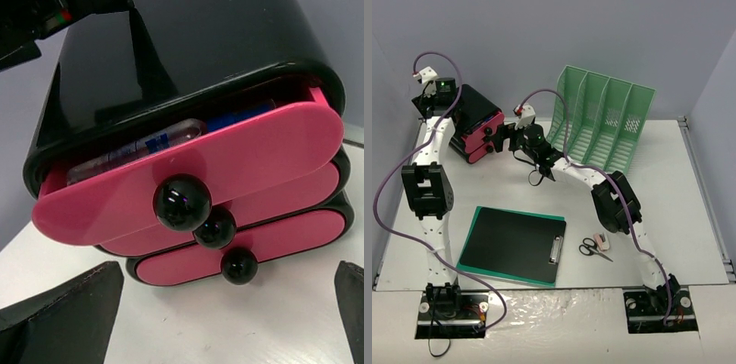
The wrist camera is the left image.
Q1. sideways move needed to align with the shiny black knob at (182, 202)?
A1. Estimate: 2.2 cm left.

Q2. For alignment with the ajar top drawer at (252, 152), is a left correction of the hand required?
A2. No.

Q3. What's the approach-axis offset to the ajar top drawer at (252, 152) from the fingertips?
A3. Roughly 6.5 cm.

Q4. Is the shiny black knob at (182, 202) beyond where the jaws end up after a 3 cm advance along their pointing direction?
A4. Yes.

